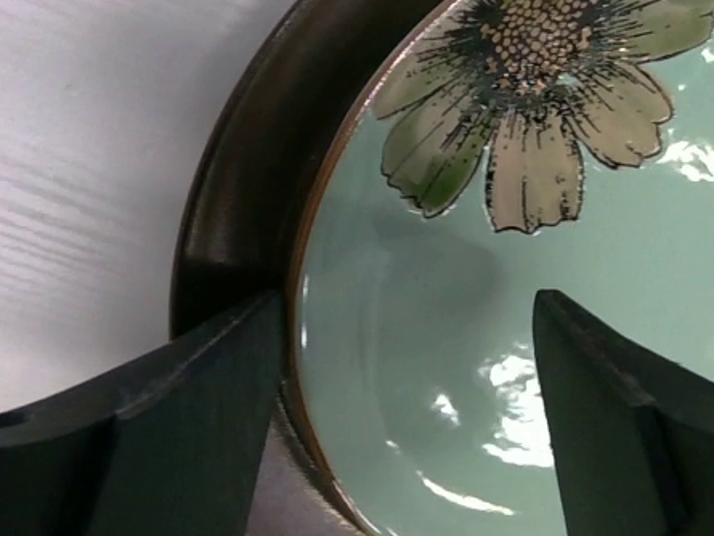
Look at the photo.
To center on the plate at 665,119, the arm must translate right.
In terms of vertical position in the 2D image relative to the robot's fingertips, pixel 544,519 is further down.
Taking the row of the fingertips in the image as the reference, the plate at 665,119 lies above it.
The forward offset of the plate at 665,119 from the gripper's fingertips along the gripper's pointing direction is 0.042 meters.
